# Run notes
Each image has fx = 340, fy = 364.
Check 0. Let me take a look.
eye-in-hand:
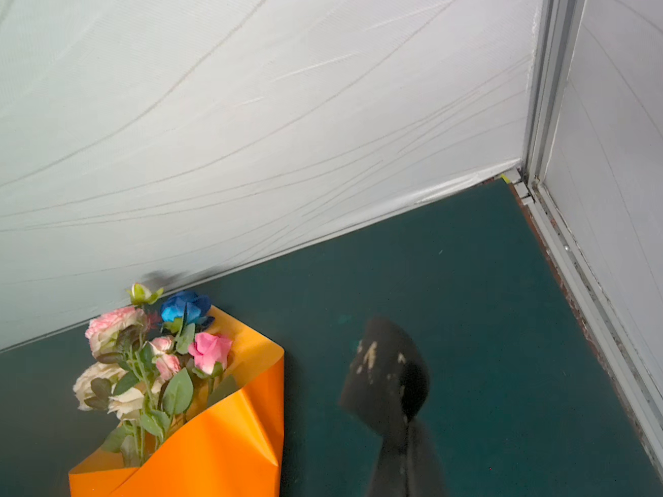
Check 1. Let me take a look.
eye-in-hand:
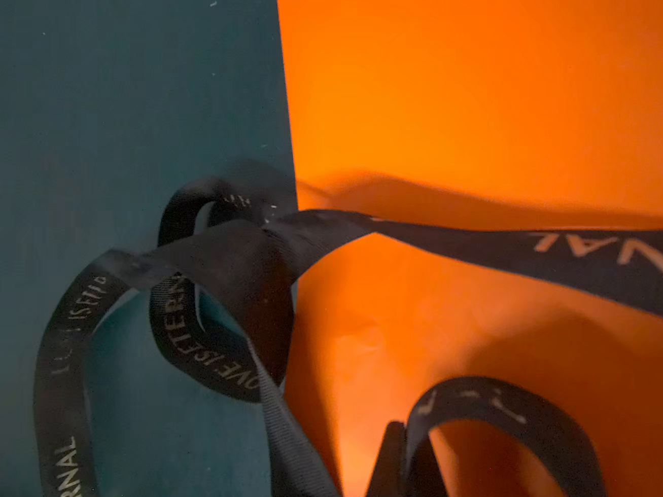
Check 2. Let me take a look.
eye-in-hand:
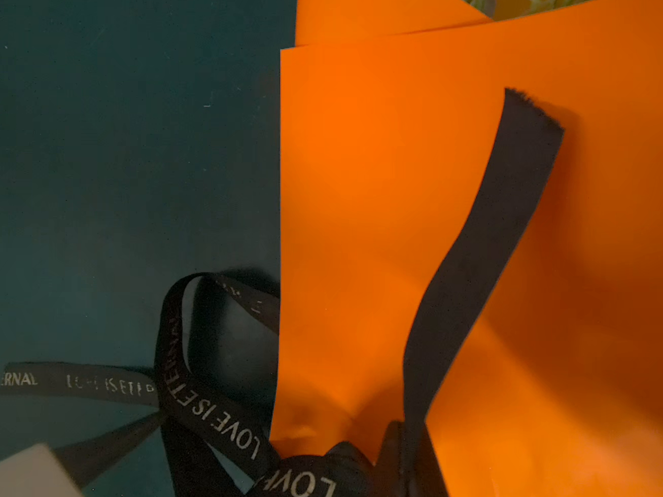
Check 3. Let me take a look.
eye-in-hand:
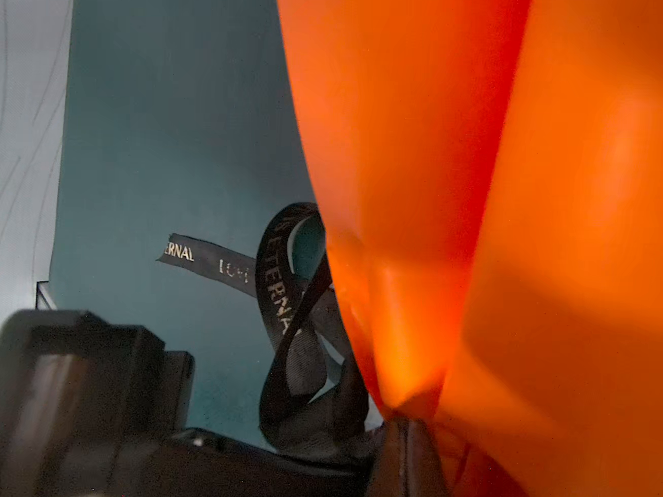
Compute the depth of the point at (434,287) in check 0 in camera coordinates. Approximately 19.2 inches
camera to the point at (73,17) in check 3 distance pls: Approximately 19.5 inches
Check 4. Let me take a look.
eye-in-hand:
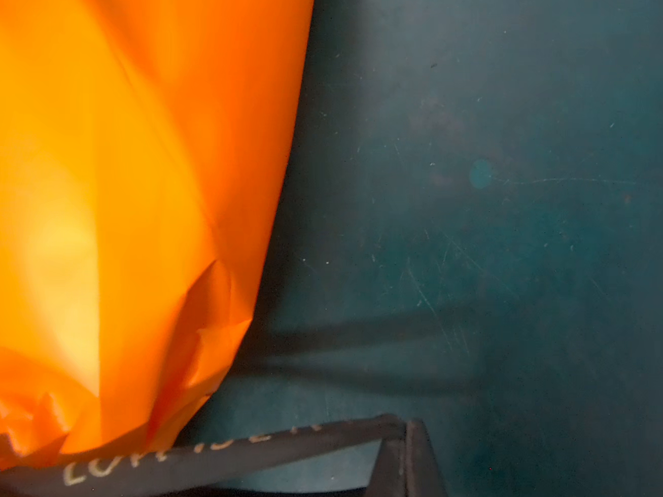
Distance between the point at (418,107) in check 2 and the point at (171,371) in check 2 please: Approximately 8.6 inches
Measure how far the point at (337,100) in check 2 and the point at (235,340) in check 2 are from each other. Approximately 6.5 inches
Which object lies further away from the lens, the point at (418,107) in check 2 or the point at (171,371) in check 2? The point at (171,371) in check 2
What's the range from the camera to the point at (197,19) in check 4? Approximately 5.3 inches
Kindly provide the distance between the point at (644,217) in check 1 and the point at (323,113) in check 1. Approximately 4.4 inches
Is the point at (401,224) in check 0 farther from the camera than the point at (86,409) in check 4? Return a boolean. True
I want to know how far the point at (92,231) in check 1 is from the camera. Approximately 11.2 inches
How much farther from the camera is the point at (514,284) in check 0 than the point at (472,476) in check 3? 14.5 inches
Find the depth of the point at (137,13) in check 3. Approximately 14.5 inches
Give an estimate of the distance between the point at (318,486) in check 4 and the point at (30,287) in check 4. Approximately 4.9 inches
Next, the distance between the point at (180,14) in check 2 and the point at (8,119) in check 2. Approximately 8.0 inches
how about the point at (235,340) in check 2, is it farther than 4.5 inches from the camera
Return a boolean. True
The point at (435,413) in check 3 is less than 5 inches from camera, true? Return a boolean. True
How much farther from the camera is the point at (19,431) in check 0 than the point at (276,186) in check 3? 15.7 inches
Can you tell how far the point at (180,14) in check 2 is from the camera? Approximately 10.5 inches
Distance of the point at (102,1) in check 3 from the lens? Approximately 16.8 inches
